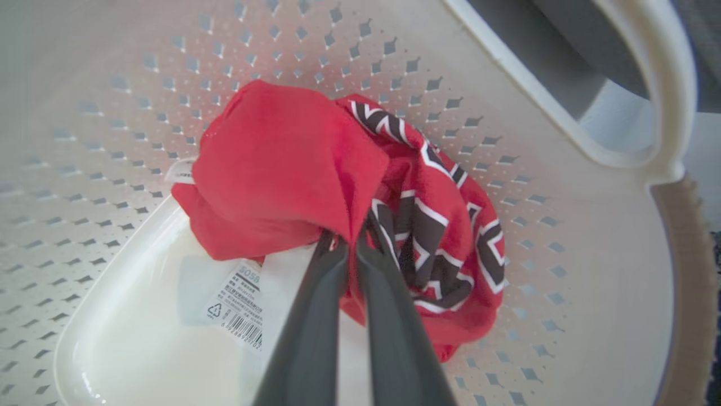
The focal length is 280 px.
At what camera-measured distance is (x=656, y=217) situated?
0.309 ft

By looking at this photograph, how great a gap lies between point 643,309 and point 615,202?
0.138 feet

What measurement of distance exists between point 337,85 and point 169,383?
0.224 m

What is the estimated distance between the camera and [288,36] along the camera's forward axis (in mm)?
122

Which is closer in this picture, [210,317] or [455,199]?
[455,199]

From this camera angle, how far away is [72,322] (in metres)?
0.160

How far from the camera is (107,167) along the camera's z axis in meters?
0.122

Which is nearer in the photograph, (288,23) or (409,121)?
(288,23)

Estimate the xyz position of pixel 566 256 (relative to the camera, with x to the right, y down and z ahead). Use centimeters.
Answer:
(9.6, 2.9, 12.6)

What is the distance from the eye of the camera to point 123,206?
5.95 inches

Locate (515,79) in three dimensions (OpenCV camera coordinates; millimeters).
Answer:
(53, -40, 94)

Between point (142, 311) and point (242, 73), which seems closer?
point (242, 73)

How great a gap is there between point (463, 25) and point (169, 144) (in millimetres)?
149

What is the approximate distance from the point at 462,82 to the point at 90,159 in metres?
0.158

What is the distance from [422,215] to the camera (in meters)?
0.117

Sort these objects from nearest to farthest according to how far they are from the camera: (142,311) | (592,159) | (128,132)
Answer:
(592,159), (128,132), (142,311)

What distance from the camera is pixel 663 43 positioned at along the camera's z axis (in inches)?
2.41

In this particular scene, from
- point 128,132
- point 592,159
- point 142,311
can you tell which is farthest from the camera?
point 142,311

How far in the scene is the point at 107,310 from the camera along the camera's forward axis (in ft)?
0.568

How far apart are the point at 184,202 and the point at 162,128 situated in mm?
52

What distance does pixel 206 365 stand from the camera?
0.185 metres

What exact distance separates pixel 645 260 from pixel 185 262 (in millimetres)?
244

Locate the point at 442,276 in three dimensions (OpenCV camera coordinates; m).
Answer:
(0.038, 0.038, 0.128)
